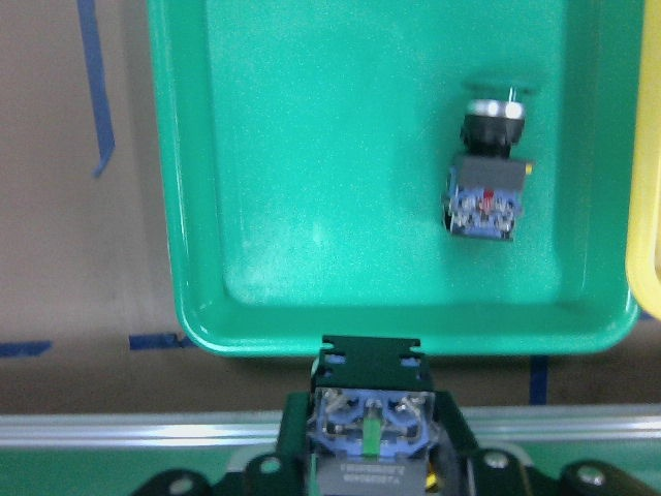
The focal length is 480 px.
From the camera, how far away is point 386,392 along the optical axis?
5.28 inches

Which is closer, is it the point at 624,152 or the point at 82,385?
the point at 624,152

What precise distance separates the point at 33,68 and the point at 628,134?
32.3cm

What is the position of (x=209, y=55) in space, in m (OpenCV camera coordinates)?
(-0.068, -0.105, 0.263)

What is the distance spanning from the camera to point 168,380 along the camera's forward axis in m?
0.30

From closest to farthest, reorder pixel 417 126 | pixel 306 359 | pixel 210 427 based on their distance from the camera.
pixel 210 427 < pixel 417 126 < pixel 306 359

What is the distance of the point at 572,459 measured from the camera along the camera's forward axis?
223 millimetres

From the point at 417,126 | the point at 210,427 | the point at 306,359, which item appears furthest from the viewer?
the point at 306,359

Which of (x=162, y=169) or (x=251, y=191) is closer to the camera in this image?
(x=162, y=169)

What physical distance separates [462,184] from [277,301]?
125 mm

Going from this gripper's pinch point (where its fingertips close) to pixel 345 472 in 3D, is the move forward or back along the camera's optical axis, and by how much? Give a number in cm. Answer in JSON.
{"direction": "back", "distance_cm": 5.1}

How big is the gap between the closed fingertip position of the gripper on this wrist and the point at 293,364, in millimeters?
141

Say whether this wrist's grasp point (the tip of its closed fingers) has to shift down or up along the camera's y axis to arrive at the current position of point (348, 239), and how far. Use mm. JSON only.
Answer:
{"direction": "up", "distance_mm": 63}

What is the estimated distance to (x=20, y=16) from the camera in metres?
0.27

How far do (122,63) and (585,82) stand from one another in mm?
254

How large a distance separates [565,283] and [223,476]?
232 mm

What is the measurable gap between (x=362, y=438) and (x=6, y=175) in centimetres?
27.4

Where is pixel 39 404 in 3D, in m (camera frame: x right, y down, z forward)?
(-0.191, 0.102, 0.311)

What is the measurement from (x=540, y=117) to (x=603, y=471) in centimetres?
20.6

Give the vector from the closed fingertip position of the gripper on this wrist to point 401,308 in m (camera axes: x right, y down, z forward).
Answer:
(0.028, -0.022, 0.121)

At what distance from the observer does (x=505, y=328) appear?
265 millimetres

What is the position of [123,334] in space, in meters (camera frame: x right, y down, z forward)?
(-0.130, 0.054, 0.299)

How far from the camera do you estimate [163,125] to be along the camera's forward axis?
9.77 inches

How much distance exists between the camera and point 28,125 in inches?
10.99

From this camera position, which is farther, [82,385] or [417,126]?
[82,385]

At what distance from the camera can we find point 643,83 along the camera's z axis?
0.745 ft

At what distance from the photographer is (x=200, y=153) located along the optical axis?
0.27 m
